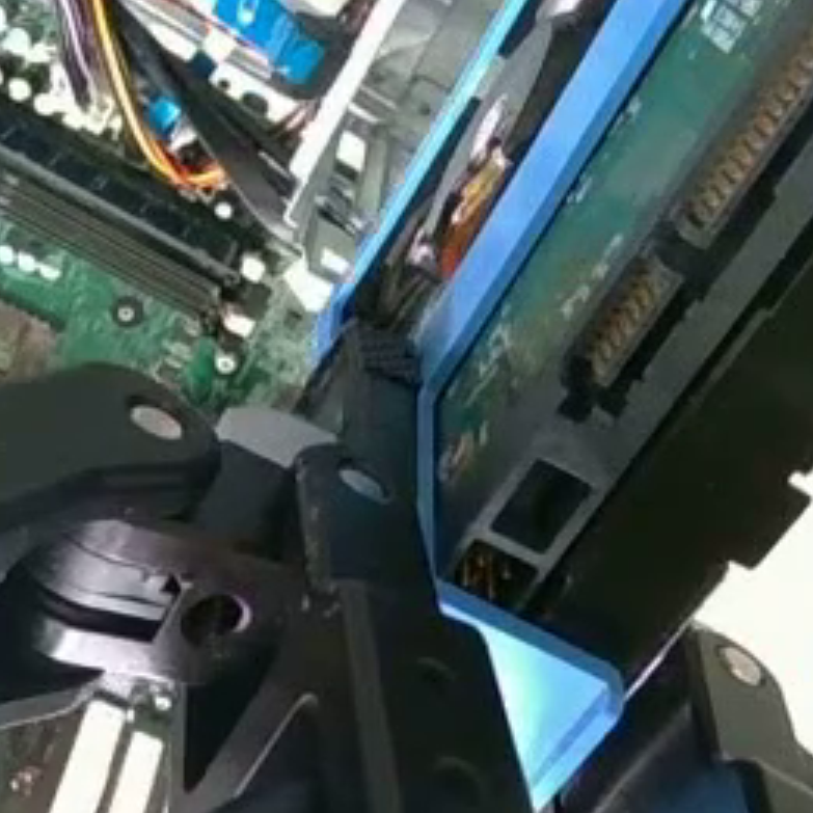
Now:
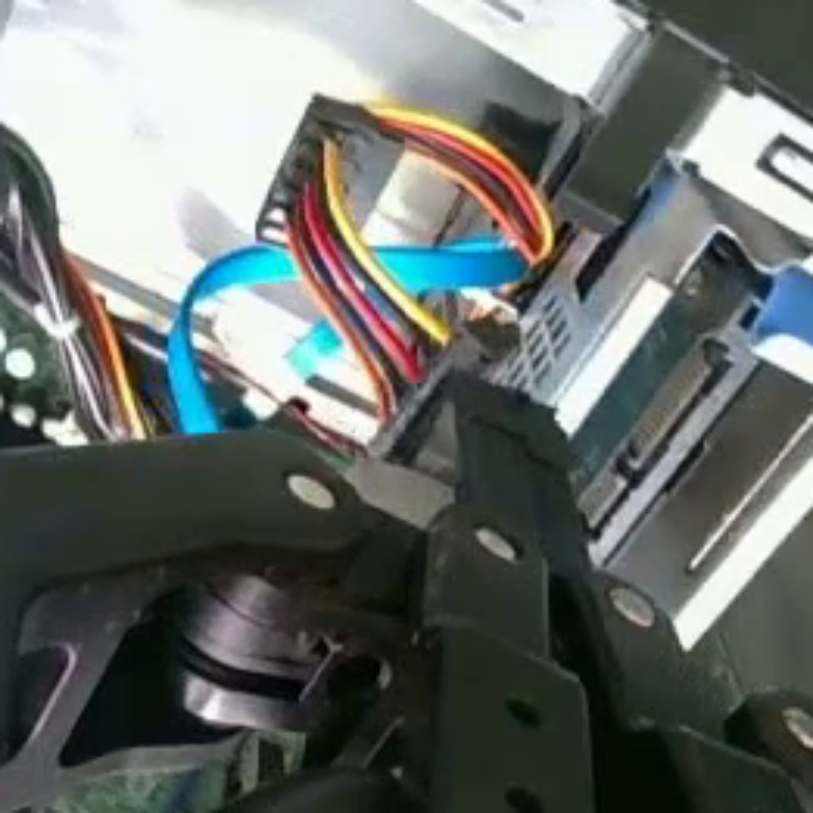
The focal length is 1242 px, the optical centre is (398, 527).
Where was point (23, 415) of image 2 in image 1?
[18, 90]
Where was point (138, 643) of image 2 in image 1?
on the gripper
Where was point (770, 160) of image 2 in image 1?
out of view
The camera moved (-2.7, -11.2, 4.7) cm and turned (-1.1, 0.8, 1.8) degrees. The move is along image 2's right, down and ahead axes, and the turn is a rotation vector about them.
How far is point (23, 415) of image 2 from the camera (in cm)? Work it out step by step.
Same point in image 1: (18, 90)
Lens distortion: small
With the camera's turn undone = (18, 90) rotated by (1.1, -0.8, -1.8) degrees = (-18, 74)
Parallax in y = 74 - 415 = -341 px
Pixels from centre = 74 - 527 = -453 px
Depth = (focal length × move down - pixels from centre × move ahead) / parallax = (1242 × (-11.2) - (-453) × 4.7) / (-341) = (-13910.4 - (-2129.1)) / (-341) = -11781.3 / (-341) = 34.5 cm
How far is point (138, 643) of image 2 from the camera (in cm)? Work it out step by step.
Same point in image 1: it moves with the camera, so can't triangulate
Estimated depth ≈ 10.7 cm
